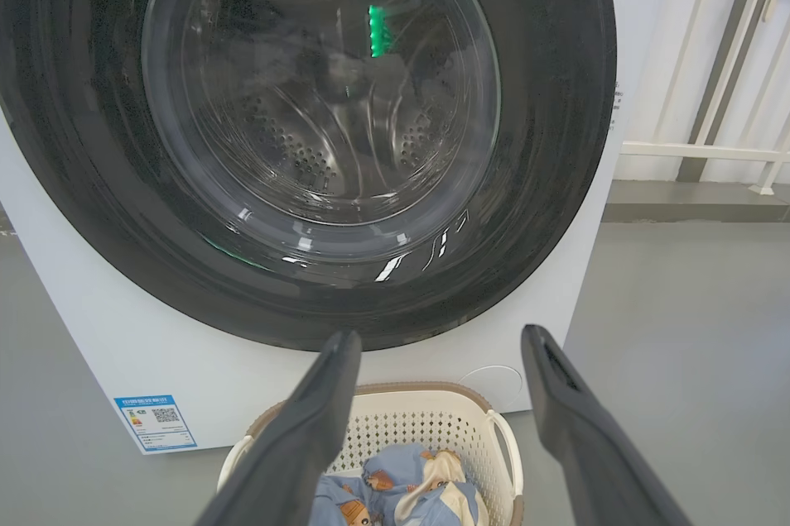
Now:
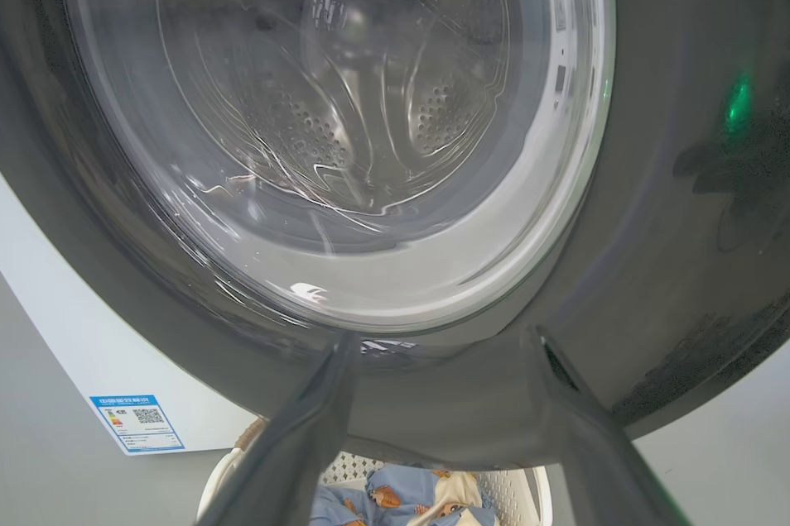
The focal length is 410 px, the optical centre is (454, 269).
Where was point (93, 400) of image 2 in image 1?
[117, 401]
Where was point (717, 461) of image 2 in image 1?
[682, 445]
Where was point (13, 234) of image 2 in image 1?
[59, 252]
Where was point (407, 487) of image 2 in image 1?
[399, 470]
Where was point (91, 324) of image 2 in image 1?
[120, 330]
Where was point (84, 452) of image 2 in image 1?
[102, 455]
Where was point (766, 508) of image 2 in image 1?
[726, 484]
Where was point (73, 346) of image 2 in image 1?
[102, 351]
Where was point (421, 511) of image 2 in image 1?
[411, 489]
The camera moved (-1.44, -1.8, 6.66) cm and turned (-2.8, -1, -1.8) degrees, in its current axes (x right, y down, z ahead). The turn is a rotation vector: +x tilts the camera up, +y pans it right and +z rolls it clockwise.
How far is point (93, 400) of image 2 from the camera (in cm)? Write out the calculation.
In image 1: (117, 401)
Lens distortion: too large to triangulate
Depth by eye ~ 40.9 cm
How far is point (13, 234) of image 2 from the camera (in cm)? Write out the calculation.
In image 1: (59, 252)
Lens distortion: too large to triangulate
Depth by eye ~ 29.8 cm
